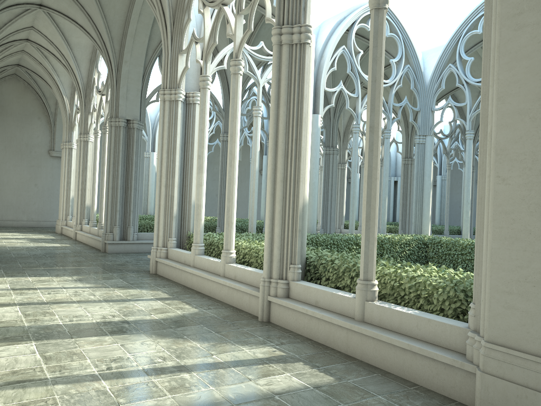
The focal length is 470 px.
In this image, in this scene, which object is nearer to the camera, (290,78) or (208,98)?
(290,78)

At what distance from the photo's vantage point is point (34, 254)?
12932mm

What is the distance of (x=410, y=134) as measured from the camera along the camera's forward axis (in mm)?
21332

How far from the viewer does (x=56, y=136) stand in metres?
24.8

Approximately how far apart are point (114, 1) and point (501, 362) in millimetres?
13264

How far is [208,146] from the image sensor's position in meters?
29.9

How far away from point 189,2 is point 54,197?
1847cm

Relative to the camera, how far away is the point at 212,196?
98.6 feet

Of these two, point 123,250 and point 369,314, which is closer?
point 369,314

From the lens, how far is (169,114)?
1032 cm

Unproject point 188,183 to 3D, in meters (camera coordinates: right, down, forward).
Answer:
(-1.84, -0.43, 10.47)

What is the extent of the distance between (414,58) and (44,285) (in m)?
12.1

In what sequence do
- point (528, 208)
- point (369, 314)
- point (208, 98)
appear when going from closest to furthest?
point (528, 208)
point (369, 314)
point (208, 98)

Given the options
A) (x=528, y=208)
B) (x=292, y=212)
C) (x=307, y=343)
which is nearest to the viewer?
(x=528, y=208)

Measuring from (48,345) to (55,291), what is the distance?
10.5 feet

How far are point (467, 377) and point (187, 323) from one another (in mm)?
3541

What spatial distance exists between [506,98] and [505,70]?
22 centimetres

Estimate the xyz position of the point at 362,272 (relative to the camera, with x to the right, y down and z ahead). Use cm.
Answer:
(102, 77, 518)

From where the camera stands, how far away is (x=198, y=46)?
9.55 metres

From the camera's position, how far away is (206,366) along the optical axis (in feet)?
14.9

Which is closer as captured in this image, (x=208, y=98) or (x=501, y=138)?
(x=501, y=138)

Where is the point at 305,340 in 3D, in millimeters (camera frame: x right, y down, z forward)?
(411, 1636, 5570)

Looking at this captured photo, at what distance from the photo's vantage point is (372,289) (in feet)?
16.8
